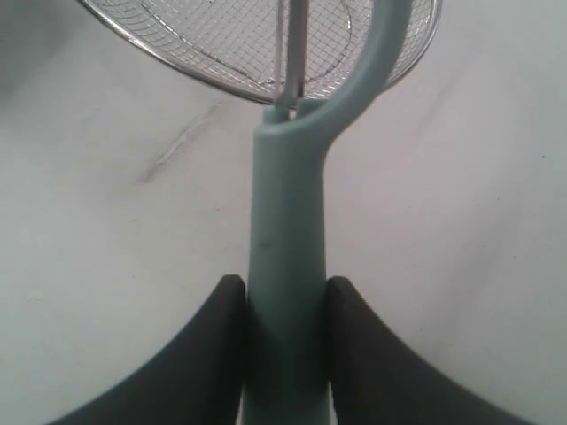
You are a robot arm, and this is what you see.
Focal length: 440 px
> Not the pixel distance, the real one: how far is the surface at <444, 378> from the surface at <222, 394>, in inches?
Looks like 1.6 in.
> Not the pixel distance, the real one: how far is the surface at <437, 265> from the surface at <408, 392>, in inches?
Looks like 10.6 in.
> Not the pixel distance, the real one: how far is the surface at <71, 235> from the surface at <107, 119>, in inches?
Looks like 3.4 in.
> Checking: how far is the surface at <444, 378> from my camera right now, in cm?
Looks like 7.2 cm.
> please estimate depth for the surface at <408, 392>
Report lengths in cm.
Approximately 6.7 cm.
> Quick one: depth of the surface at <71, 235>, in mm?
It's 293 mm away.
